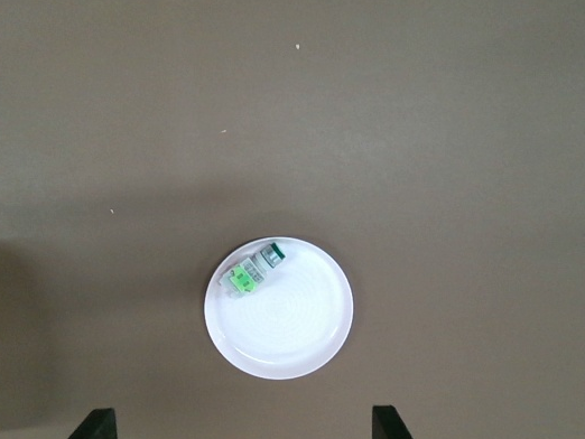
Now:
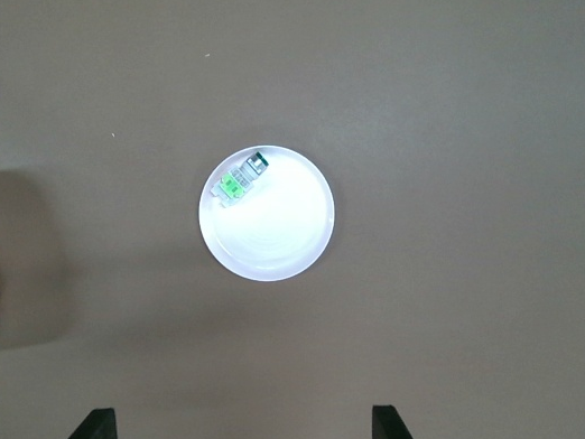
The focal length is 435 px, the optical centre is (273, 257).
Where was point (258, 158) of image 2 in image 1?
[273, 251]
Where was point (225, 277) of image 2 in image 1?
[231, 373]
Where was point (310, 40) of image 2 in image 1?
[340, 124]
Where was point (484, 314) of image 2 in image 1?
[502, 420]
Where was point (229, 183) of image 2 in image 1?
[240, 276]
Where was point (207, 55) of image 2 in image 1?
[224, 131]
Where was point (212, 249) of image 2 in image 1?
[216, 342]
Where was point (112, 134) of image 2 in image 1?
[111, 211]
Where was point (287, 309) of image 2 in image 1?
[294, 406]
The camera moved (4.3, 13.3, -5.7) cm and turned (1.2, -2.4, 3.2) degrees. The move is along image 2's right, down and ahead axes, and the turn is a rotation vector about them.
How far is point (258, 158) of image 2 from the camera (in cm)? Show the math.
Same point in image 1: (273, 251)
Lens distortion: small
Without the rotation = (273, 251) rotated by (-1.2, 2.4, -3.2) degrees = (291, 260)
Parallax in y = 260 - 158 = 102 px
Pixels from centre = 260 - 257 = 3 px
Depth = (focal length * move down - pixels from centre * move ahead) / parallax = (435 * 13.3 - 3 * (-5.7)) / 102 = (5785.5 - (-17.1)) / 102 = 5802.6 / 102 = 56.9 cm
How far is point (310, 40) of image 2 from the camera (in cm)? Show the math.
Same point in image 1: (340, 124)
Lens distortion: small
Without the rotation = (340, 124) rotated by (-1.2, 2.4, -3.2) degrees = (351, 129)
Parallax in y = 129 - 40 = 89 px
Pixels from centre = 129 - 257 = -128 px
Depth = (focal length * move down - pixels from centre * move ahead) / parallax = (435 * 13.3 - (-128) * (-5.7)) / 89 = (5785.5 - 729.6) / 89 = 5055.9 / 89 = 56.8 cm
